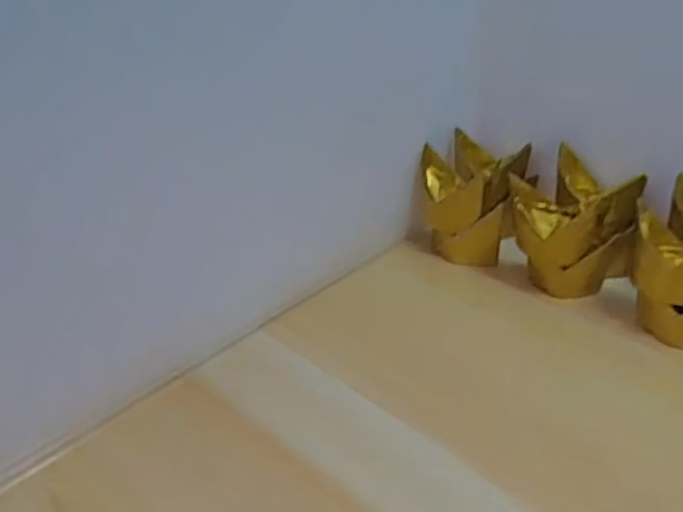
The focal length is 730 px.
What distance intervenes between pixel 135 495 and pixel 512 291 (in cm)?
25.2

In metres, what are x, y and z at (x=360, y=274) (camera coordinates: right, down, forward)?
(0.013, 0.012, 0.481)

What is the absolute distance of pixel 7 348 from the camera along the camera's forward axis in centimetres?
49.0

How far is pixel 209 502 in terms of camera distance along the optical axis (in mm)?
324

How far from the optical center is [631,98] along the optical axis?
0.827m

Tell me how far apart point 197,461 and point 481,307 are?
0.198 meters

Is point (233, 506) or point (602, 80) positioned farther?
point (602, 80)

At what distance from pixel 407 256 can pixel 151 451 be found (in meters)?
0.219

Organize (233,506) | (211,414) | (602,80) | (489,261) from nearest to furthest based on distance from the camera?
(233,506) < (211,414) < (489,261) < (602,80)

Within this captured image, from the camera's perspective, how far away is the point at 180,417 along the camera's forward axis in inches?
14.37

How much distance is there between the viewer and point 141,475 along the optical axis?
0.337 meters

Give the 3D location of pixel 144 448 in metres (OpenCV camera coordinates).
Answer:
(-0.093, 0.091, 0.348)

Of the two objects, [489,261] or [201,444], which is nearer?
[201,444]

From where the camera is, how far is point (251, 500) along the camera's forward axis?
32.3 centimetres

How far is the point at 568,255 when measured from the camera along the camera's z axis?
0.424 metres

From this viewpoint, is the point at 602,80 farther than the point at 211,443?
Yes

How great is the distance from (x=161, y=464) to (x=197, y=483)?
0.021 metres

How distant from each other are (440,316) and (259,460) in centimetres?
15.6

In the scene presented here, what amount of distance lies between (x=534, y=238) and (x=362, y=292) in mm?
113

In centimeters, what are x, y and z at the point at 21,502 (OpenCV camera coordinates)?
(-14.2, 11.0, 32.9)

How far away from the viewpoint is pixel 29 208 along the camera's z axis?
18.85 inches

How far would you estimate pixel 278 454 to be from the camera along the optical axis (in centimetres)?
34.2

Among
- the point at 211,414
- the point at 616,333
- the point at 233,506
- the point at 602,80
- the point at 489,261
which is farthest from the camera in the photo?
the point at 602,80
